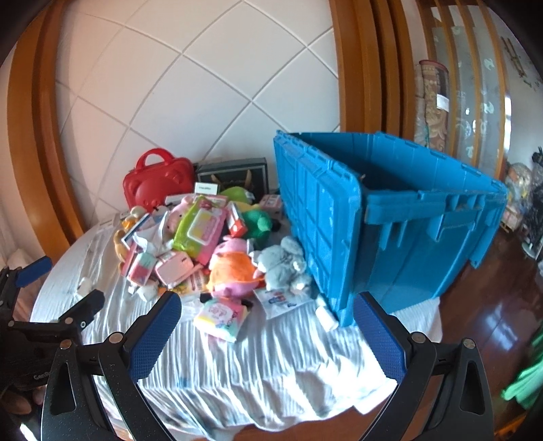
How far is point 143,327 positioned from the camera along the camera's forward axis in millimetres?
74

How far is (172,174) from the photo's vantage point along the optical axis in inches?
27.37

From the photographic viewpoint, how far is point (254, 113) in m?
0.863

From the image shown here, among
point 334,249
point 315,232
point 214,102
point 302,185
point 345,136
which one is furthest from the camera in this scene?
point 214,102

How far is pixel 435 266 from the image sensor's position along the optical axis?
0.283 metres

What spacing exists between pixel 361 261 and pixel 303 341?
0.216 m

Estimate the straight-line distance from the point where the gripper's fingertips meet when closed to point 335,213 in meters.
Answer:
0.132

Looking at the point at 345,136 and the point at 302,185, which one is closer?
the point at 302,185

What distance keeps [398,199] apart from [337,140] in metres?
0.576

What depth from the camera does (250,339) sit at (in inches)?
14.48

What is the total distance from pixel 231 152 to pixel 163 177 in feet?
1.225

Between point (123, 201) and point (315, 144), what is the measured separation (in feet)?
3.177

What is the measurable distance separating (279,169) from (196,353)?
53.4 cm

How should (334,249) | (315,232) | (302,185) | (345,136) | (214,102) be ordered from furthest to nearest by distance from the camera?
(214,102) > (345,136) > (302,185) > (315,232) > (334,249)

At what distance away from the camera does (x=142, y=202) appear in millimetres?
699

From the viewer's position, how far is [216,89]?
0.766 meters

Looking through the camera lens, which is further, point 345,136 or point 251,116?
point 251,116

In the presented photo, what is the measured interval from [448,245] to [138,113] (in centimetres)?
115.6

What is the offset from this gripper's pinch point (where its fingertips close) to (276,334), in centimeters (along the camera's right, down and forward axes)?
(1.8, 16.3, 24.6)

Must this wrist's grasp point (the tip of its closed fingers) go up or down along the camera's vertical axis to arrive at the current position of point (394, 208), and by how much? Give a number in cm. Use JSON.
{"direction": "up", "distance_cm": 6.0}

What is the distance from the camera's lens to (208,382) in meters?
0.298

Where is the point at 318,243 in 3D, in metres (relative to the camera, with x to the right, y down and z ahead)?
(0.076, 0.017, 0.307)

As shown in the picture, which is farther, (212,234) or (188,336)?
(212,234)

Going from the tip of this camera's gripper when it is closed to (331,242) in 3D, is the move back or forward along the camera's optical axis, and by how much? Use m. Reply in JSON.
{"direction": "forward", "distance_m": 0.126}

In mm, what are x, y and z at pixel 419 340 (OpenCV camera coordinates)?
(63, 45, 61)

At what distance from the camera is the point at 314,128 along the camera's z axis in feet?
3.140

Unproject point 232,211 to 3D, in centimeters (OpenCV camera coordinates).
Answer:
(-9.7, -5.5, 59.4)
